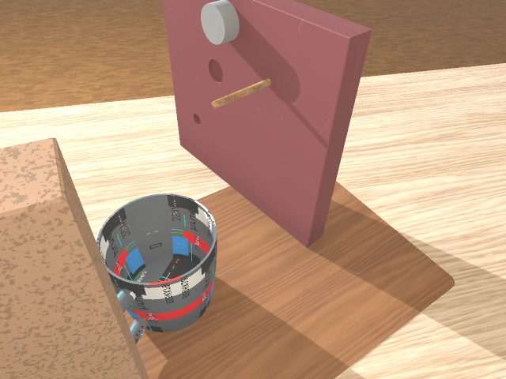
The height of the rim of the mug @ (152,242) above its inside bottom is 6.9 cm.
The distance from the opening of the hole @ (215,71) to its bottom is 0.3 cm.
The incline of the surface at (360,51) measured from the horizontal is 90 degrees.
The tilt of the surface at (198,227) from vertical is 4 degrees.
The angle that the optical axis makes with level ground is 43 degrees.
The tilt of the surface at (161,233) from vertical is 5 degrees.
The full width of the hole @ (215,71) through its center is 2.0 cm.
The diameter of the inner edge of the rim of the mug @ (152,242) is 7.5 cm.
